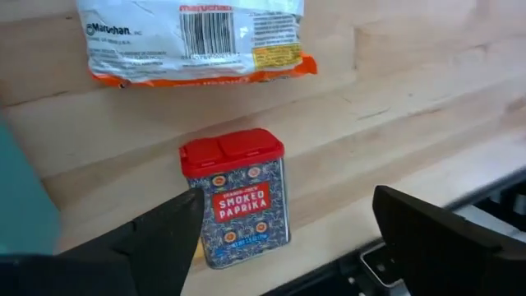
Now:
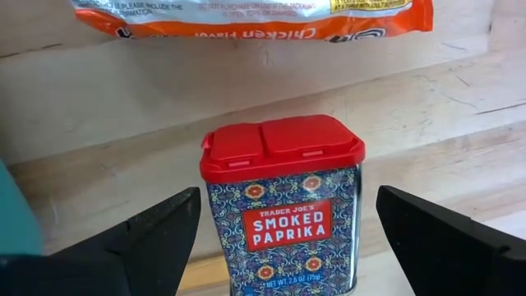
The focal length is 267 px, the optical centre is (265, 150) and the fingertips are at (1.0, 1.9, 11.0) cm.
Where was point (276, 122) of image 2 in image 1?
[228, 135]
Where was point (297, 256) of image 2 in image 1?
[249, 222]
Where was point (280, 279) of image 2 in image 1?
[240, 241]
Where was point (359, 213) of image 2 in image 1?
[286, 188]
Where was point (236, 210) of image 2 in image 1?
[207, 194]
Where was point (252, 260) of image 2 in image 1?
[220, 229]
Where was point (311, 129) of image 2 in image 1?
[251, 138]
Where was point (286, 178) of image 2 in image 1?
[238, 170]
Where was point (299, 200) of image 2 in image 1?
[247, 184]
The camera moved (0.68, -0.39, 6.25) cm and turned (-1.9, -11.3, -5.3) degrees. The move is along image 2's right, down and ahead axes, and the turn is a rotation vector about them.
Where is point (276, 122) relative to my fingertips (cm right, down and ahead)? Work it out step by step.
Same point in image 1: (228, 135)
Lens distortion: small
Corrected for the turn = (228, 135) rotated by (1.9, 11.3, 5.3) degrees = (283, 125)
Parallax in x = 283 - 276 = 7 px, too small to triangulate
Depth by eye ≈ 13.2 cm
Right of the camera = (x - centre x) · depth / focal length = (276 - 265) · 13.2 / 267 = 0.5 cm
Down from the camera = (y - centre y) · depth / focal length = (122 - 150) · 13.2 / 267 = -1.4 cm
Offset = (right, down, depth) - fingertips = (0.5, -1.4, 13.2) - (1.0, 1.9, 11.0) = (-0.5, -3.3, 2.2) cm
If I closed now, would that point be between the fingertips? no
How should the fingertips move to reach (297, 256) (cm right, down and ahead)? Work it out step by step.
Same point in image 1: (249, 222)
Lens distortion: small
Corrected for the turn = (249, 222) rotated by (1.9, 11.3, 5.3) degrees = (296, 214)
Parallax in y = 214 - 256 = -42 px
Pixels from centre = 214 - 150 = 64 px
Depth = (focal length · move down - pixels from centre · move ahead) / parallax = (267 · (-0.39) - 64 · 6.25) / (-42) = (-104.13 - 400) / (-42) = -504.13 / (-42) = 12.0 cm
Right of the camera = (x - centre x) · depth / focal length = (297 - 265) · 12.0 / 267 = 1.4 cm
Down from the camera = (y - centre y) · depth / focal length = (256 - 150) · 12.0 / 267 = 4.8 cm
Offset = (right, down, depth) - fingertips = (1.4, 4.8, 12.0) - (1.0, 1.9, 11.0) = (0.4, 2.9, 1.0) cm
If I closed now, would that point be between the fingertips? no
